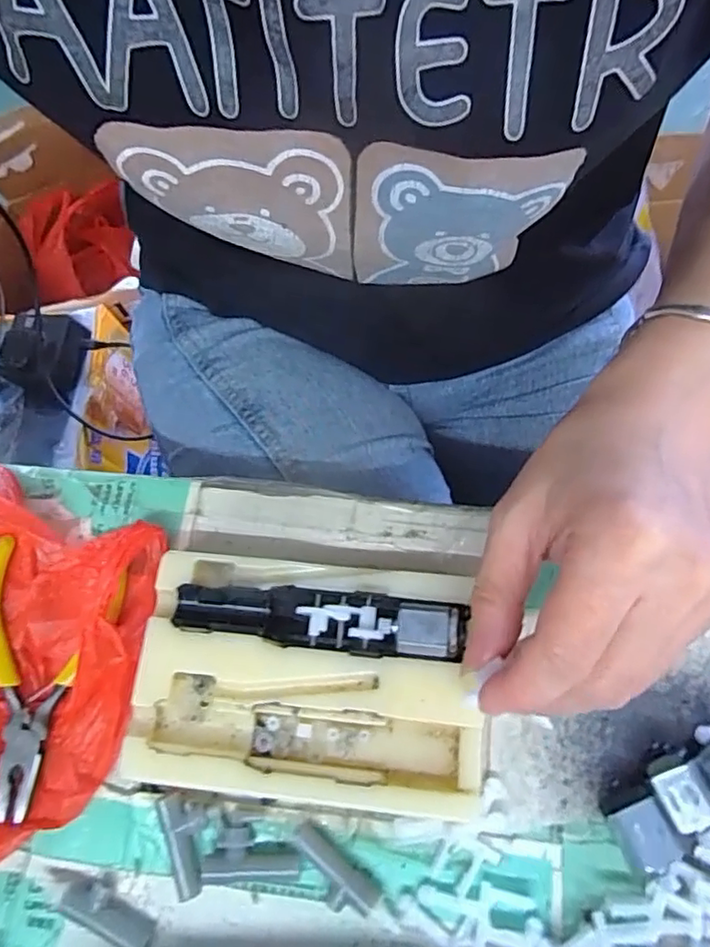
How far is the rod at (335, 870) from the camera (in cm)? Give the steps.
Edge pixels: (293, 835), (372, 910)
Real size: about 4.1 cm
Size in the image = sqrt((372 - 293)^2 + (910 - 835)^2) = 109 px
Focal length: about 590 px
Distance from the camera = focal length * real size / size in the image = 590 * 4.1 / 109 = 22.2 cm
